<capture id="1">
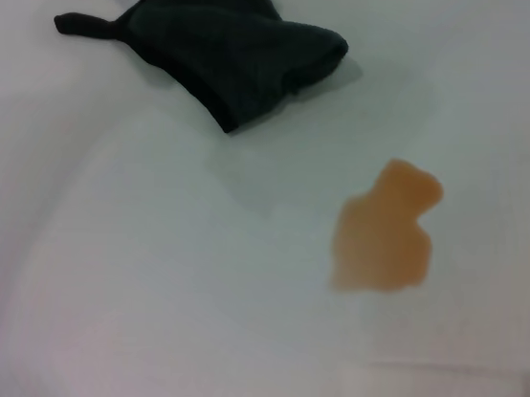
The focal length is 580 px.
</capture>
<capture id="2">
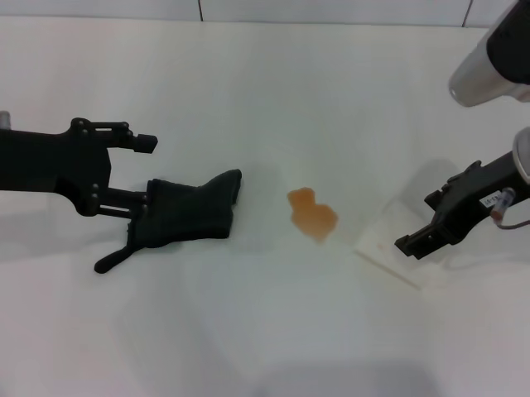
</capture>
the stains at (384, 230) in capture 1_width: 5 cm
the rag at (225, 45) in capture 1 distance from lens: 32 cm
